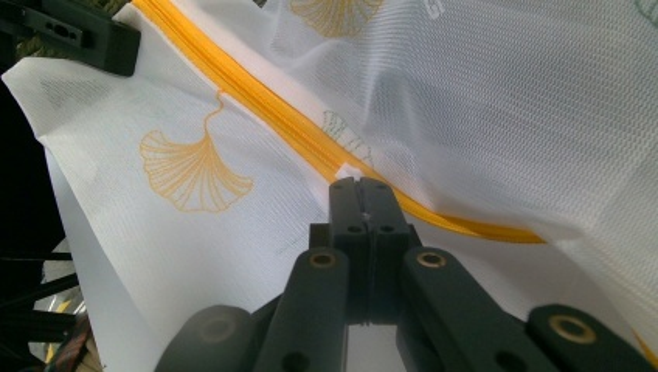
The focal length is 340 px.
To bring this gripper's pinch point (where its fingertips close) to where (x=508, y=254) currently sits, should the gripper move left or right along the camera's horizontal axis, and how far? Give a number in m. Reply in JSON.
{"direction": "right", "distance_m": 0.047}

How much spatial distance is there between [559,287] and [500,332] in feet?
0.198

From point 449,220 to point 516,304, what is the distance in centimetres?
3.2

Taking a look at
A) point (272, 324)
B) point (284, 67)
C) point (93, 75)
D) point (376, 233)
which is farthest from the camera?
point (93, 75)

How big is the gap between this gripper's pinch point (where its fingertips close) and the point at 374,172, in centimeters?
2.2

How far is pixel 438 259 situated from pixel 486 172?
0.038 m

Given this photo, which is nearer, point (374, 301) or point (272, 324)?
point (272, 324)

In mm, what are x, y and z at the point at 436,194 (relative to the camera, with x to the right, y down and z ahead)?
(38, 3, 118)

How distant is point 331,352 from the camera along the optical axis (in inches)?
1.91

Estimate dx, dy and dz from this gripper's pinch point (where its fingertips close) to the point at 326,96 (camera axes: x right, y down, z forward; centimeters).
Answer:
(-1.0, -4.5, 3.3)

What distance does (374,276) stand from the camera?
7.9 centimetres

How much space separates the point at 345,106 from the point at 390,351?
9.9cm

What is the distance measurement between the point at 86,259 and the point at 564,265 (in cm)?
30.6

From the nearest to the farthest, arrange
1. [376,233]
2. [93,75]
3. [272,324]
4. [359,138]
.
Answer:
[272,324], [376,233], [359,138], [93,75]

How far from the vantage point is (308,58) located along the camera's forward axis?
154 millimetres

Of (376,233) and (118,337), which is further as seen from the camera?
(118,337)

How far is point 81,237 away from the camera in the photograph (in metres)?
0.277

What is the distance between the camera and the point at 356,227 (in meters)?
0.082

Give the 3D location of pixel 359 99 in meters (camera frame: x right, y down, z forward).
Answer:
(0.012, -0.034, 0.133)

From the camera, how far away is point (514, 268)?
104mm

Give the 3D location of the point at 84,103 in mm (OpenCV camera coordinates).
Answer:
(-148, -50, 203)

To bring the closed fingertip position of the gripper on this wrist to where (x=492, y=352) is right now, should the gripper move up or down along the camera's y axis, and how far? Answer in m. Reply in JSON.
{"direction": "down", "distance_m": 0.017}

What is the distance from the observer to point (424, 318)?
0.062m

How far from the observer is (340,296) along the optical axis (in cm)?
6.0

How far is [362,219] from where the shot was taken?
8.5 centimetres

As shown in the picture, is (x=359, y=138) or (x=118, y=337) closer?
(x=359, y=138)
